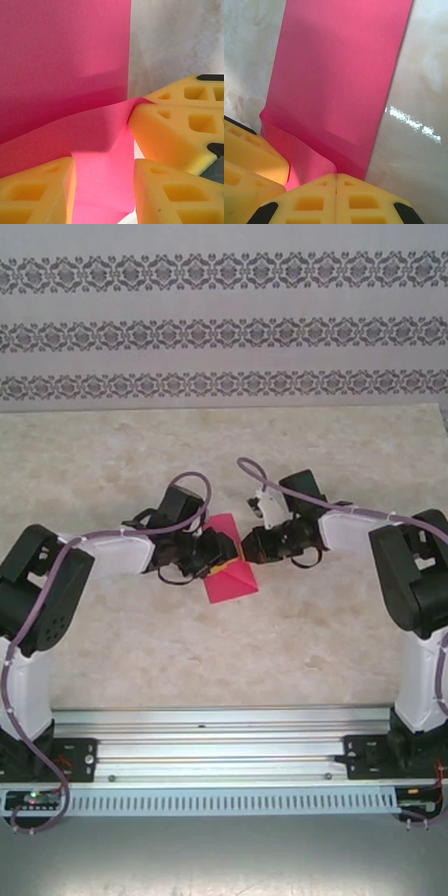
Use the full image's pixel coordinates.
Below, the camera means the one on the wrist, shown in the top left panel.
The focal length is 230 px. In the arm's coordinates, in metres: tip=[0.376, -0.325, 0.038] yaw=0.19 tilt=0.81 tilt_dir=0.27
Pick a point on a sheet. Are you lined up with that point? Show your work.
Sheet: pixel (24, 29)
Going straight down, the gripper lands at: (87, 156)
Error right in the picture ≈ -0.017 m
Error up in the picture ≈ 0.056 m
Picture right, in the arm's axes = (cos(yaw), sin(yaw)) = (cos(0.19), sin(0.19)) = (0.982, 0.189)
Picture up, in the arm's axes = (-sin(yaw), cos(yaw)) = (-0.189, 0.982)
Move = error right * picture right + error up * picture up = -0.017 * (0.982, 0.189) + 0.056 * (-0.189, 0.982) = (-0.027, 0.052) m
Goal = tip + move = (0.376, -0.325) + (-0.027, 0.052) = (0.349, -0.273) m
Distance to move = sqrt((-0.027)^2 + 0.052^2) = 0.059 m
Lined up (within 0.02 m)? 0.059 >= 0.02, so no
